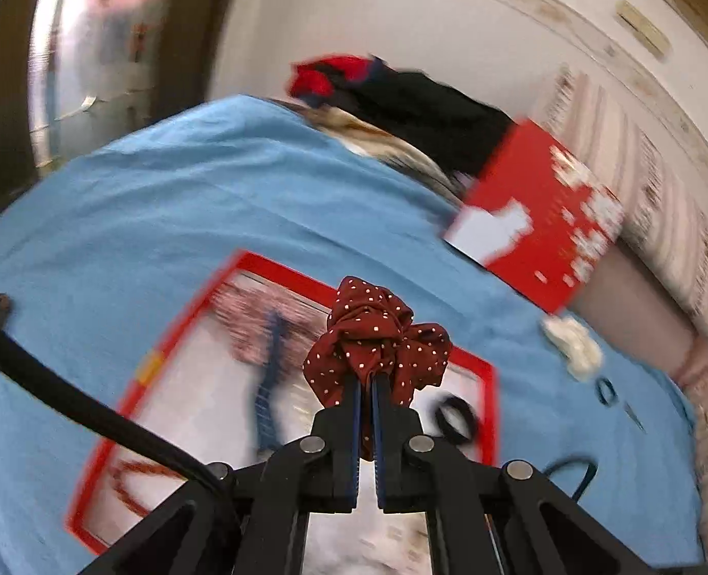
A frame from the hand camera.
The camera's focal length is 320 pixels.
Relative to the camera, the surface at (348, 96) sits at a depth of 57.2 cm.
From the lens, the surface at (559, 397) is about 32.1 cm away.
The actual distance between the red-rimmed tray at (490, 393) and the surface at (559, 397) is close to 15.4 cm.
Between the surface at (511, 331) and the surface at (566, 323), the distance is 11.3 cm.
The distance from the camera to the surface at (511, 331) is 37.7 cm.
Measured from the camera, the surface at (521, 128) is 36.3 cm away.
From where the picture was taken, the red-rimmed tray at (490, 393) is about 26.2 cm away.
